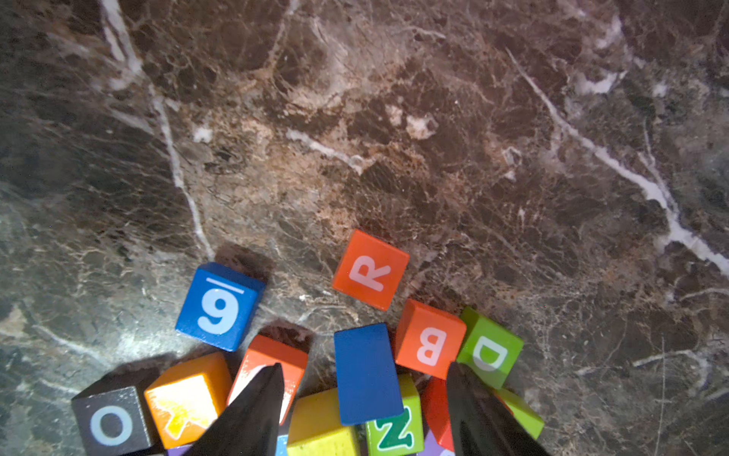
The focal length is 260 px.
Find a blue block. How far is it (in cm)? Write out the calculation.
Pixel: (370, 398)
Edges: (337, 380), (394, 368)
Size in pixels = sqrt((394 - 337)^2 + (380 - 368)^2) = 58 px
Actual size: about 2.9 cm
Depth = focal length * actual size / size in pixels = 260 * 2.9 / 58 = 13.0 cm
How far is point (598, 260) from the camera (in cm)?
15.4
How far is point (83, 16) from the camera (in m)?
0.117
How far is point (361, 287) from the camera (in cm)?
12.5
